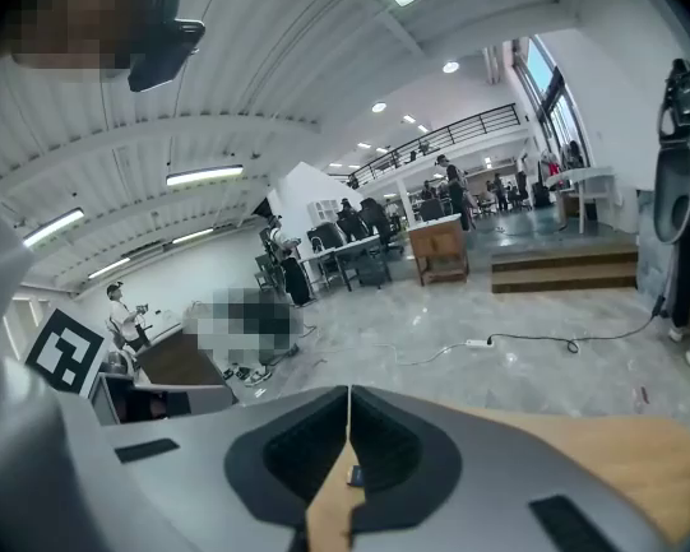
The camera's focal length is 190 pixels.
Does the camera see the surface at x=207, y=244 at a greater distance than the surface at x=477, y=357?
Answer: Yep.
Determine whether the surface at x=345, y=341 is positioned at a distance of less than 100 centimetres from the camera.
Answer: Nope.
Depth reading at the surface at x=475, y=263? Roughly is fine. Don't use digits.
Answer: Two hundred twelve centimetres.
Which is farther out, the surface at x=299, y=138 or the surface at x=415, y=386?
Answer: The surface at x=299, y=138.
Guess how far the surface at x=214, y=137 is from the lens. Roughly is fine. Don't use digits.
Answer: Two hundred one centimetres.
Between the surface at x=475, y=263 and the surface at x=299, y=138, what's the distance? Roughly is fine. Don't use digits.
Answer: Three hundred twenty-two centimetres.
